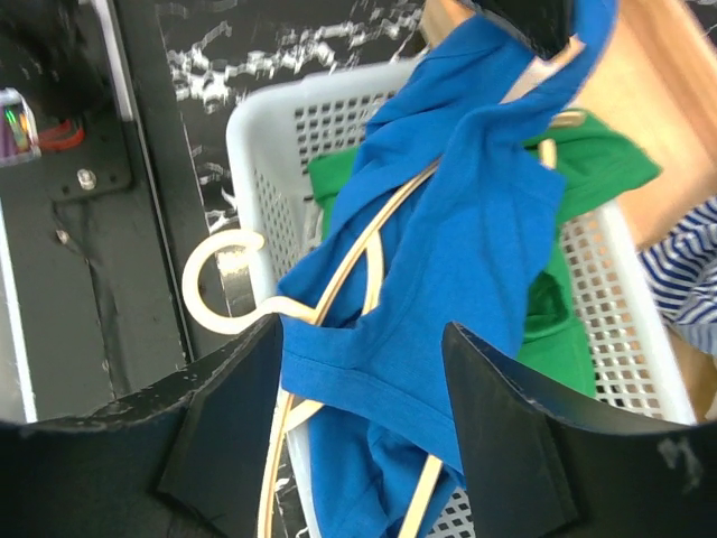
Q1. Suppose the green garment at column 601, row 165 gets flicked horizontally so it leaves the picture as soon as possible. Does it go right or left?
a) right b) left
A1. a)

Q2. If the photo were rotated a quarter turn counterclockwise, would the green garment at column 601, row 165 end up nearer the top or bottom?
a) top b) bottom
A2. a)

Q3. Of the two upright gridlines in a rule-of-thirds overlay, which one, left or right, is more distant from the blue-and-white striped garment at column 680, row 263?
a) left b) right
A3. a)

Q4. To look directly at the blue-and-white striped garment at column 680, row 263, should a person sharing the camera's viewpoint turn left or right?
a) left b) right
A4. b)

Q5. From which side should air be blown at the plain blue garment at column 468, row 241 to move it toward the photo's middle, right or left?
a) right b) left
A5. a)

